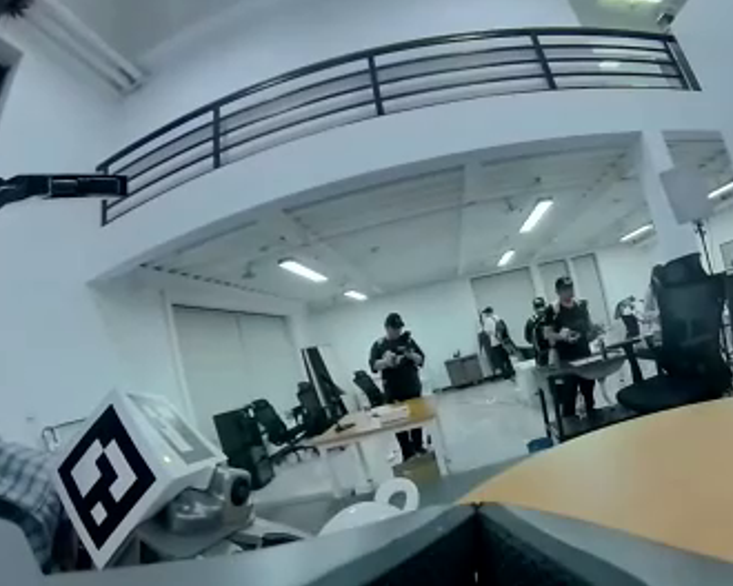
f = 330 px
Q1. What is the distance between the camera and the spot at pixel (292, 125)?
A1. 2.839 m.

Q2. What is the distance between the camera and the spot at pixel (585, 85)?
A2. 2.217 m.

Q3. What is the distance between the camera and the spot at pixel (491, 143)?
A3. 2.241 m.

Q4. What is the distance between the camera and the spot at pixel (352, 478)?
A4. 3.015 m.

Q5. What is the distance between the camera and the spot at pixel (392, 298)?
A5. 4.814 m.

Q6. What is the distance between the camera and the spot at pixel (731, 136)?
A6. 1.499 m.

